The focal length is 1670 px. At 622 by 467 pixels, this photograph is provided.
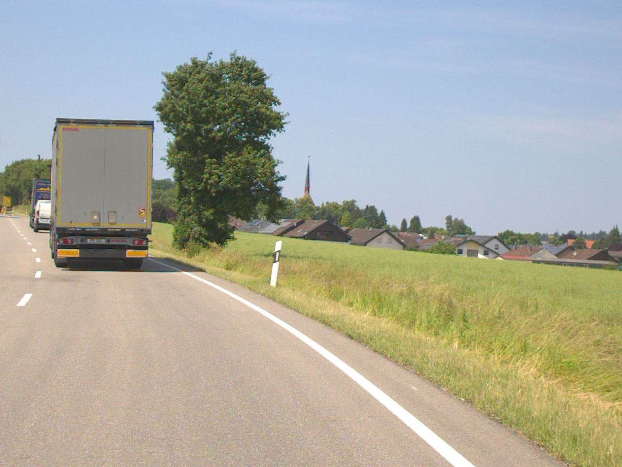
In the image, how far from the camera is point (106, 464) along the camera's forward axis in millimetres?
10182

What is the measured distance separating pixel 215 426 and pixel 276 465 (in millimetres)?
1918

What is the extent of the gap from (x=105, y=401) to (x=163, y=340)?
20.6 ft

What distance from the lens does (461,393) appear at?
572 inches

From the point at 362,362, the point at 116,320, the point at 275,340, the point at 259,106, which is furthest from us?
the point at 259,106

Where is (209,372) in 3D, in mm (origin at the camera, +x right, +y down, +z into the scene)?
(-986, 1337, 16144)

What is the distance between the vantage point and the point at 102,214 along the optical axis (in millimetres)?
42760

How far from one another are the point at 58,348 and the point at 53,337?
1.69 meters

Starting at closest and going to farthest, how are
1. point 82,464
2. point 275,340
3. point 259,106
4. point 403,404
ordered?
1. point 82,464
2. point 403,404
3. point 275,340
4. point 259,106

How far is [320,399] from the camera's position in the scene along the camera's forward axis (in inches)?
549

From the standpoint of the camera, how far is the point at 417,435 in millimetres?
11743

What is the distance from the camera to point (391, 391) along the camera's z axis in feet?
47.5

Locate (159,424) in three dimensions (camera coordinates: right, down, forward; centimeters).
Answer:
(-111, 139, 1216)

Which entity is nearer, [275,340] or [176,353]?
[176,353]

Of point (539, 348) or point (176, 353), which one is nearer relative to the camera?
point (176, 353)

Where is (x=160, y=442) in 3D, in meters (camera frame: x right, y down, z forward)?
(-1.01, 1.40, 11.18)

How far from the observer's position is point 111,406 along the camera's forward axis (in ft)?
43.4

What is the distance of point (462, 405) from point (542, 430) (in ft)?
6.08

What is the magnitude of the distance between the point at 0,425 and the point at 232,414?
181 cm

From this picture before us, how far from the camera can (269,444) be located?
11.3 m

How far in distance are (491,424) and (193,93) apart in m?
66.7

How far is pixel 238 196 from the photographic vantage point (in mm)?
77816

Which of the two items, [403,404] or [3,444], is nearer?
[3,444]
